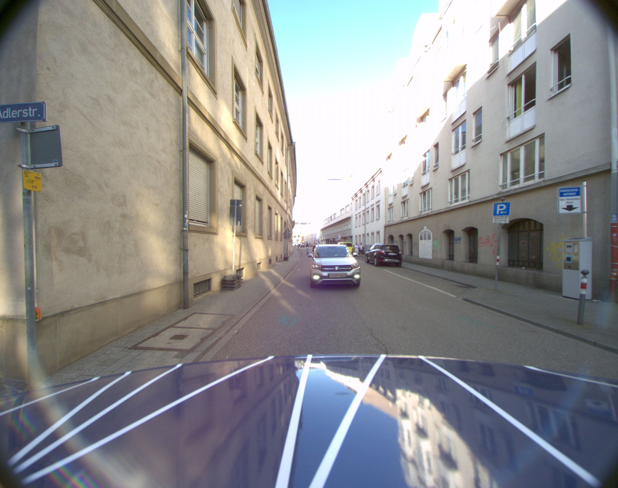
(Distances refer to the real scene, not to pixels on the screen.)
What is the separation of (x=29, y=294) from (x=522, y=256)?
14342 millimetres

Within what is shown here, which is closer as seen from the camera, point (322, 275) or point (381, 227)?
point (322, 275)

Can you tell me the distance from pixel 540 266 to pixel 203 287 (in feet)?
37.0

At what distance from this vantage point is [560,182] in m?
6.28

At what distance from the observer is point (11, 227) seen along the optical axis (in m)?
2.32

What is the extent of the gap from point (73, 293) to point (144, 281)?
118 cm

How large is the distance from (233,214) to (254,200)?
374 centimetres

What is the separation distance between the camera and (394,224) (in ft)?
66.6

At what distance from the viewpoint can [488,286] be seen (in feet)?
28.1

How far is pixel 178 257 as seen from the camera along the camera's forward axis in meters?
4.92

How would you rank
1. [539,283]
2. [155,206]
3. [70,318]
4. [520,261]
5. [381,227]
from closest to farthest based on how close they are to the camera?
[70,318]
[155,206]
[539,283]
[520,261]
[381,227]

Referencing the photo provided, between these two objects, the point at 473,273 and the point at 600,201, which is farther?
the point at 473,273

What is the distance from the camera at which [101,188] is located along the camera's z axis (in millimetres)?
3175

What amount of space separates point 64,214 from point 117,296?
1.39 m

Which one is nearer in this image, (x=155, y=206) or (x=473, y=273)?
(x=155, y=206)

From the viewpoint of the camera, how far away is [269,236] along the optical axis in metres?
15.1

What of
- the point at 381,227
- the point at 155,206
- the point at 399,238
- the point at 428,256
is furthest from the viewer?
the point at 381,227

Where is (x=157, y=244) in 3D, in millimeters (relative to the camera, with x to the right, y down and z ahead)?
(-3019, -42, 4285)

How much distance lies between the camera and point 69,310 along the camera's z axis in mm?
2768

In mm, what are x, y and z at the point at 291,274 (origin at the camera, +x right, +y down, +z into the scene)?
(-1077, 1604, 12582)

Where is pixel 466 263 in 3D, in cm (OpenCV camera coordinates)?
(798, 89, 1112)

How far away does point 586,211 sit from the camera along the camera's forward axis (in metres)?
5.83

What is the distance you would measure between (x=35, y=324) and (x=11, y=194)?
1414mm
